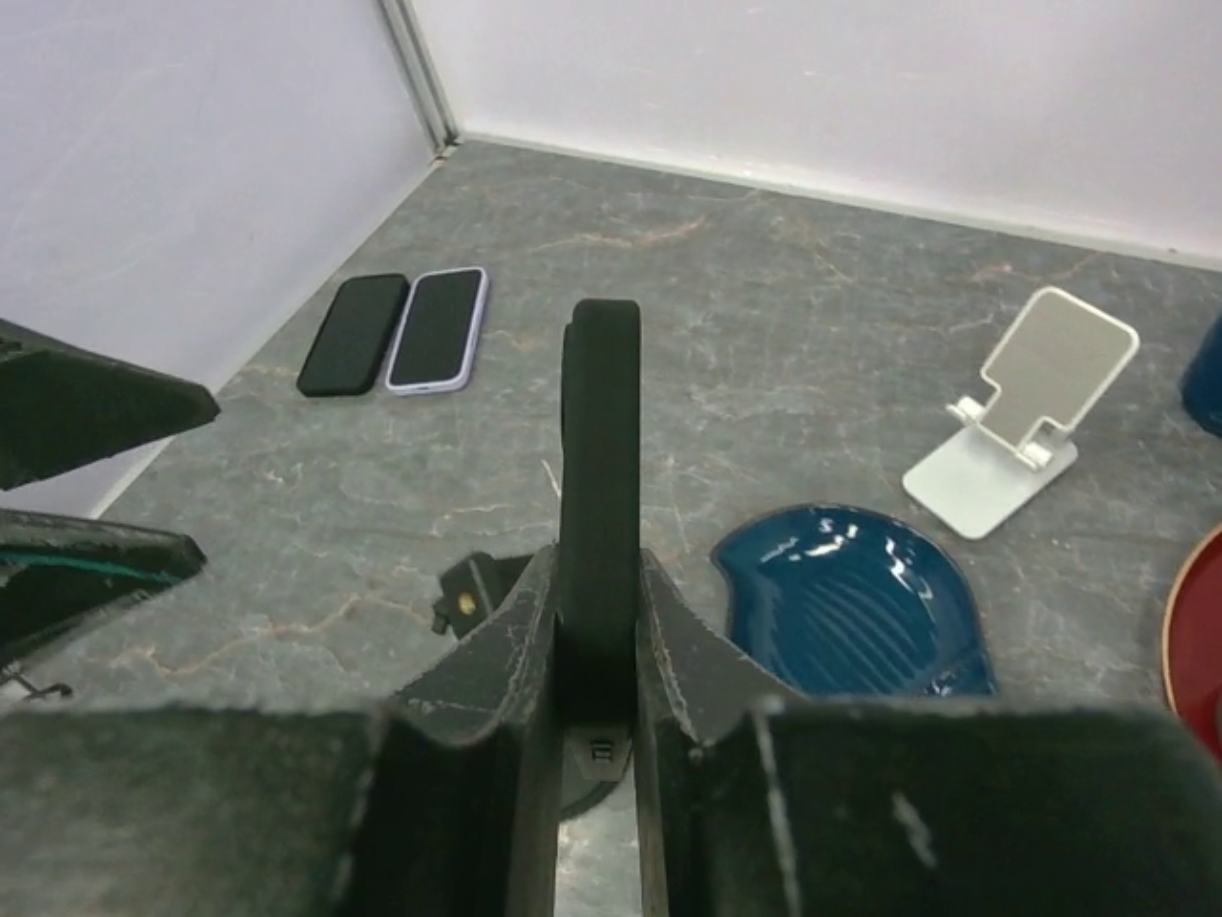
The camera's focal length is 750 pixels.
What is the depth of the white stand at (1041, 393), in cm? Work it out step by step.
True span: about 15.6 cm
Edges: (945, 521), (1102, 314)
Apparent span = sqrt((1102 - 945)^2 + (521 - 314)^2) = 260 px
Distance = focal length * true span / apparent span = 750 * 15.6 / 260 = 45.0 cm
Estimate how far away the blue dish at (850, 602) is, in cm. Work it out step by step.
True span: about 14.1 cm
Edges: (732, 601), (972, 601)
Apparent span = 972 - 732 = 240 px
Distance = focal length * true span / apparent span = 750 * 14.1 / 240 = 44.1 cm
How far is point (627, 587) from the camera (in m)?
0.11
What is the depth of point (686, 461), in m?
0.57
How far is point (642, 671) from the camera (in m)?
0.09
